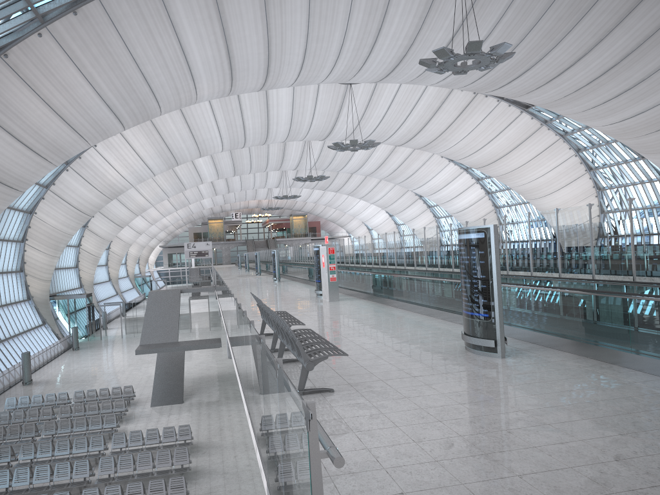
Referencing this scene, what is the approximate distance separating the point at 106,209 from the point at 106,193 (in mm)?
15881

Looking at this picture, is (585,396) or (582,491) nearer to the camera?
(582,491)

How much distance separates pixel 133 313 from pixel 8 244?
43.6 feet

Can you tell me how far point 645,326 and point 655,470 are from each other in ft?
10.8

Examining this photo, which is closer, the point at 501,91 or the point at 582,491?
the point at 582,491

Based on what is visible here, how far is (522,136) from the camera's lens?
4928 centimetres

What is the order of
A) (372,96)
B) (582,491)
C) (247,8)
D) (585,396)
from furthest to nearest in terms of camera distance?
(372,96), (247,8), (585,396), (582,491)

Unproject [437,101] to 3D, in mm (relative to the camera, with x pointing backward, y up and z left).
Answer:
(-46313, 11829, -8748)

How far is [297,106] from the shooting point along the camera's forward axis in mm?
45021

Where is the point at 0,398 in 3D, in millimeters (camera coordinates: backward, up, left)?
(-29514, -7804, 16990)

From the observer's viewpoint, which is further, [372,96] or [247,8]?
[372,96]

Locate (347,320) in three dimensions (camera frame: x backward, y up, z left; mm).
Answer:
(-13307, -1703, -413)

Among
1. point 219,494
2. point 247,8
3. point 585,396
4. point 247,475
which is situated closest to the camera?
point 585,396

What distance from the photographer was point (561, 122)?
4703 cm

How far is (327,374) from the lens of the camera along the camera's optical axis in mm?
7610

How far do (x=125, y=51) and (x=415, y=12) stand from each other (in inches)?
542

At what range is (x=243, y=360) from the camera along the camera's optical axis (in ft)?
21.4

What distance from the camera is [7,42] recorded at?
2223 centimetres

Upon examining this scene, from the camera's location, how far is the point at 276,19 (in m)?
26.5

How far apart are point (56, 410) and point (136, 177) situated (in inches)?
957

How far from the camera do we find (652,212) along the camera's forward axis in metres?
8.59

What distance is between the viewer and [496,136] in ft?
163

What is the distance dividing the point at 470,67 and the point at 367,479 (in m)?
23.4
